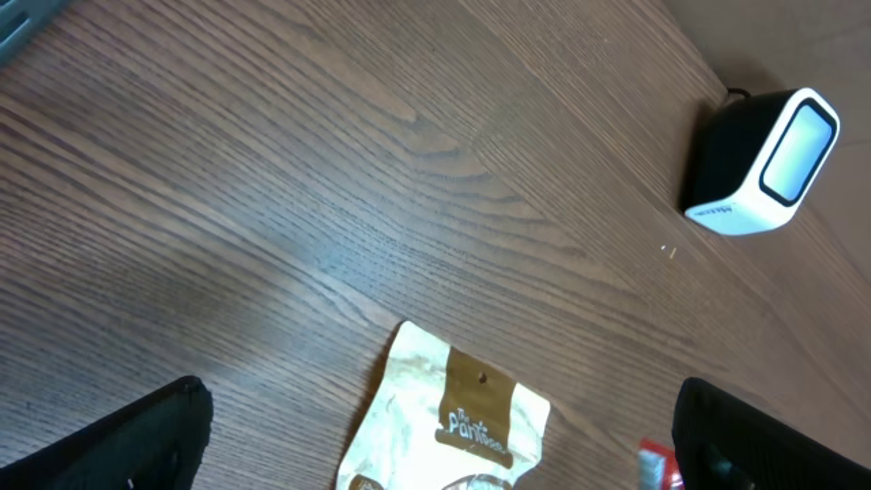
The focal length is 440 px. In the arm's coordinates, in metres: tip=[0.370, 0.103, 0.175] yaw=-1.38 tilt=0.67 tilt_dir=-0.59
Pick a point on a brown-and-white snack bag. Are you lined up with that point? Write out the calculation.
Brown-and-white snack bag: at (449, 436)
Where the gripper would land if it went straight down: (282, 302)
Offset right in the picture ≈ 0.105 m
Offset up in the picture ≈ -0.094 m
Picture right, in the arm's axes = (cos(yaw), sin(yaw)) = (cos(-1.38), sin(-1.38)) = (0.190, -0.982)
Picture up, in the arm's axes = (-sin(yaw), cos(yaw)) = (0.982, 0.190)
Move = offset right * picture right + offset up * picture up = 0.105 * (0.190, -0.982) + (-0.094) * (0.982, 0.190) = (-0.072, -0.121) m
New position = tip + move = (0.370, 0.103) + (-0.072, -0.121) = (0.298, -0.018) m
Length of the move = sqrt((-0.072)^2 + (-0.121)^2) = 0.141 m
Lined up (within 0.02 m)? 0.141 >= 0.02, so no
